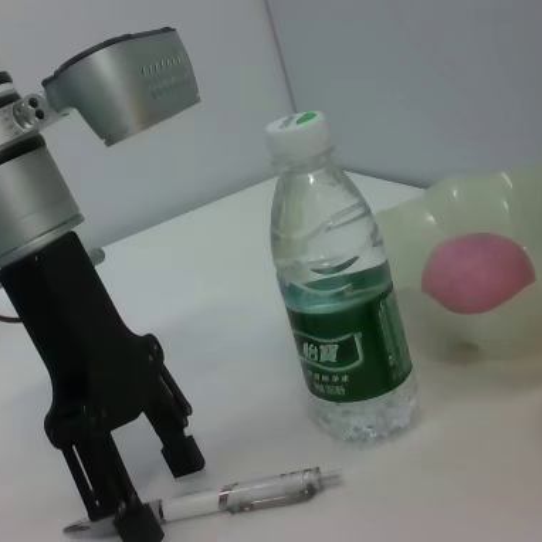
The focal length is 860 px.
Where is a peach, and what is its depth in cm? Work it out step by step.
Location: (474, 271)
Edge pixels: (423, 290), (527, 256)
Span in pixels = sqrt((527 - 423)^2 + (290 - 256)^2) = 109 px
True span: about 6.4 cm
Distance from the camera = focal length * true span / span in pixels = 860 * 6.4 / 109 = 50.5 cm
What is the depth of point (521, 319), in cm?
46.9
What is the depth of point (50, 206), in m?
0.41
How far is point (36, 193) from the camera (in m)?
0.41
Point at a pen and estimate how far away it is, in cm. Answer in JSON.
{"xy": [244, 498], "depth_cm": 44.2}
